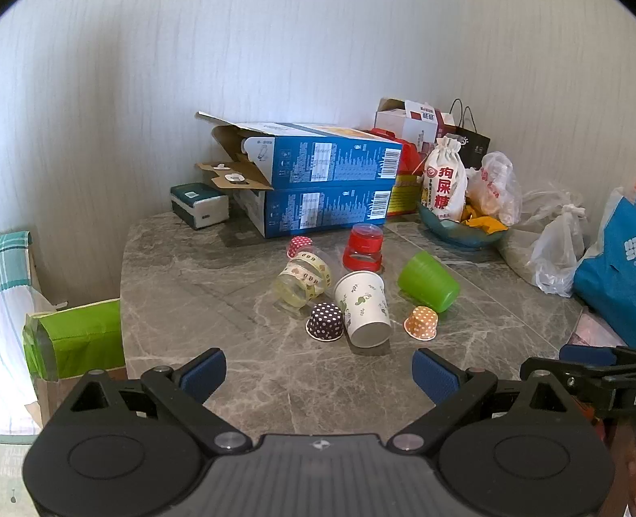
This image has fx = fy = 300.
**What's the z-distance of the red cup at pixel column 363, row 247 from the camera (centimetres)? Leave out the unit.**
49.6

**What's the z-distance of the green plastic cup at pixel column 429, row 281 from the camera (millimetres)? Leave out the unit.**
431

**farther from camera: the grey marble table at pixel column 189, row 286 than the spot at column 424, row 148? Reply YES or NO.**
NO

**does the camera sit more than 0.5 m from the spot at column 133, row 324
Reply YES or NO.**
NO

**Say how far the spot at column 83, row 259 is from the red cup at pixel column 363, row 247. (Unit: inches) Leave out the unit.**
27.0

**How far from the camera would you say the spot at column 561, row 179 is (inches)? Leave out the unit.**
28.5

